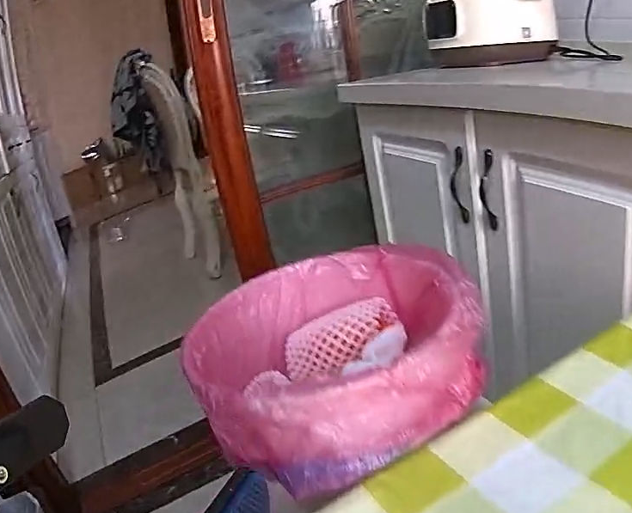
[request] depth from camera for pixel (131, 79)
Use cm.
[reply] Approx. 222 cm
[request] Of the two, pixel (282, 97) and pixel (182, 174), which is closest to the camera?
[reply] Pixel (282, 97)
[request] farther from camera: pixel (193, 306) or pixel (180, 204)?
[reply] Pixel (180, 204)
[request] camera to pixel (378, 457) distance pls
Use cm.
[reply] Approx. 35 cm
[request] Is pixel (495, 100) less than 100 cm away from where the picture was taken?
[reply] Yes
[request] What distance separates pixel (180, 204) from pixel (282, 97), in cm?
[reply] Approx. 159 cm
